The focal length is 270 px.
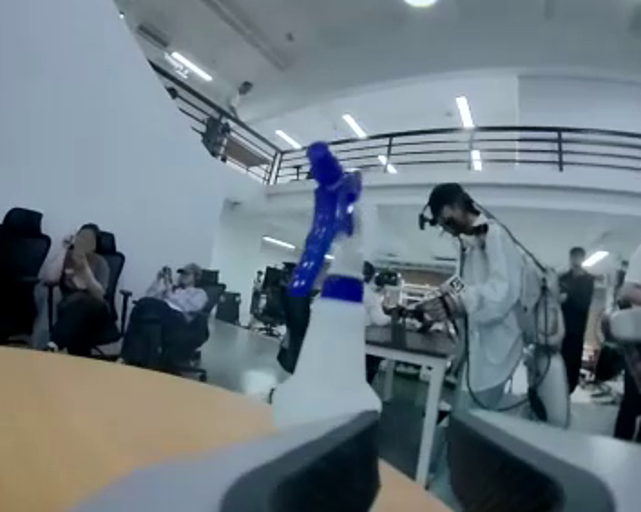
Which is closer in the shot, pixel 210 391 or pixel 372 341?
pixel 210 391

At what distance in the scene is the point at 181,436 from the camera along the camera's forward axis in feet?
1.02

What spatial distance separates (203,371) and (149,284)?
2.807ft

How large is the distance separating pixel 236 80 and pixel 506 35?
515.9cm

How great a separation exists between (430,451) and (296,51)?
606.7 centimetres

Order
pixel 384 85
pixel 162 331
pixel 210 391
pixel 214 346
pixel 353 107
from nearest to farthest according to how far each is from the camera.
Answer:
pixel 210 391 → pixel 162 331 → pixel 214 346 → pixel 384 85 → pixel 353 107

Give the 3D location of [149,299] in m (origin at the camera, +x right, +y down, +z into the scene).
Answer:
(-1.229, 0.283, 1.892)

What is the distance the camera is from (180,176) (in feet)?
8.11

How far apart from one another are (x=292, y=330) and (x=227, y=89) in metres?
6.10

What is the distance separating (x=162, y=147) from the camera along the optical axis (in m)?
2.29

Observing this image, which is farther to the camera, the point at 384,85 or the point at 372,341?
the point at 384,85

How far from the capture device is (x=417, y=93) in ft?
15.39

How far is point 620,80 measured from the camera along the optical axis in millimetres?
2078

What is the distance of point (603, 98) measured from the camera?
7.521ft

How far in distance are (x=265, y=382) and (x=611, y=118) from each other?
17.782 feet

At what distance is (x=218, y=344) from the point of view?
3.37m

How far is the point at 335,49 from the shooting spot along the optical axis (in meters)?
4.38

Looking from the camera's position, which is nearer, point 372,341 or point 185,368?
point 372,341

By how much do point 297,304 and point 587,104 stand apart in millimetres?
4655

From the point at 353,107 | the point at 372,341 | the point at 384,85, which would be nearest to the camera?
the point at 372,341

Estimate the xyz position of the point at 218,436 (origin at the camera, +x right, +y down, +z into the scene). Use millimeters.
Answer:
(-148, 233, 325)

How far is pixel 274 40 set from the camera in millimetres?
4499

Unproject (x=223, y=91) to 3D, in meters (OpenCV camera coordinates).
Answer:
(-2.322, -3.686, 5.898)
